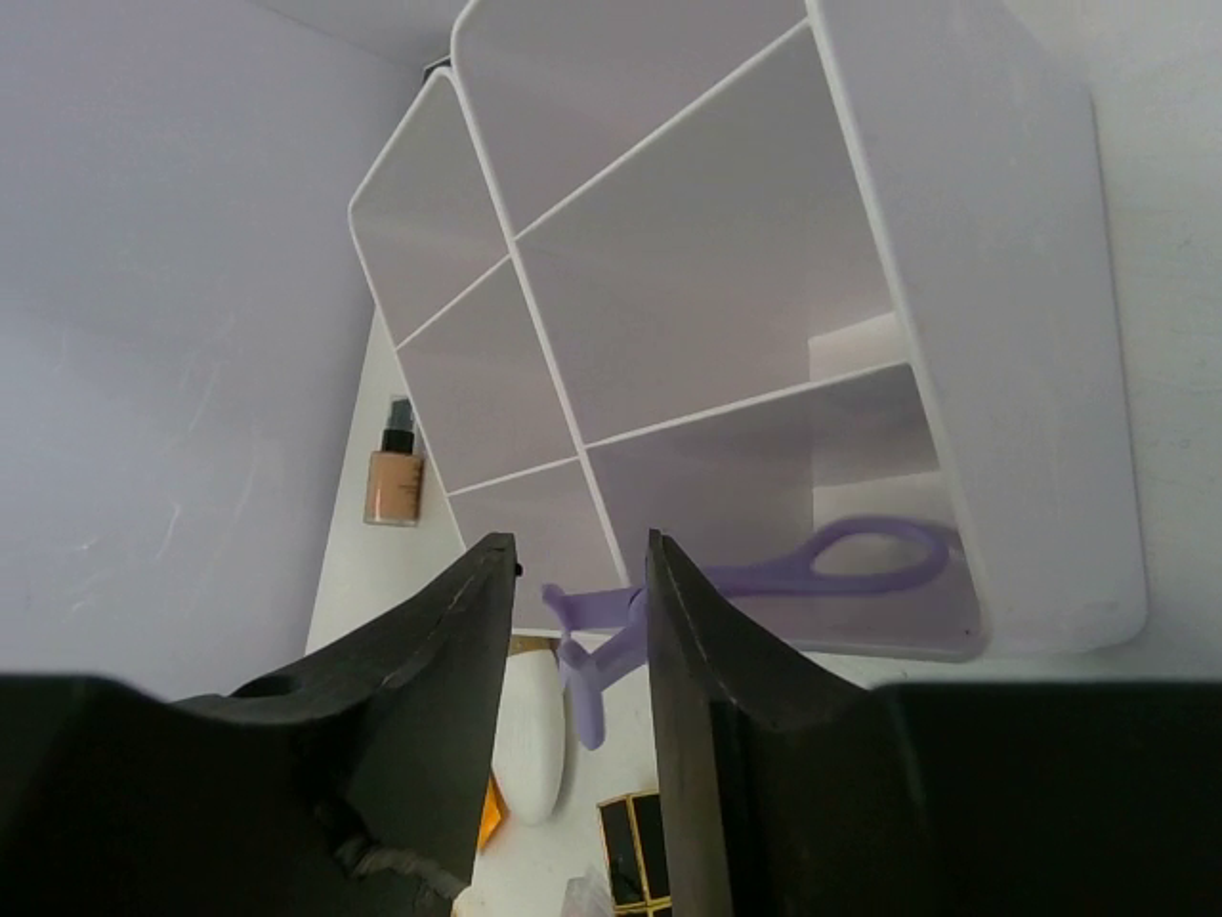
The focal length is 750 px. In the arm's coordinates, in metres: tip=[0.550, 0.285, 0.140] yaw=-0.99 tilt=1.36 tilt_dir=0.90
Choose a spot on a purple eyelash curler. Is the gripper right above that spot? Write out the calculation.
Purple eyelash curler: at (791, 577)
Where the gripper would land: (893, 595)
Gap right in the image ≈ -0.018 m
Gap up in the image ≈ 0.006 m
Image right, in the arm's axes = (cos(yaw), sin(yaw)) = (cos(-0.99), sin(-0.99)) = (0.549, -0.836)
Image up, in the arm's axes = (-sin(yaw), cos(yaw)) = (0.836, 0.549)
Move = gap right × image right + gap up × image up = -0.018 × (0.549, -0.836) + 0.006 × (0.836, 0.549) = (-0.005, 0.018) m
Goal = tip + move = (0.550, 0.285) + (-0.005, 0.018) = (0.545, 0.303) m
Length of the move = √((-0.005)² + 0.018²) = 0.019 m
Lined up (within 0.02 m)? 0.019 < 0.02, so yes
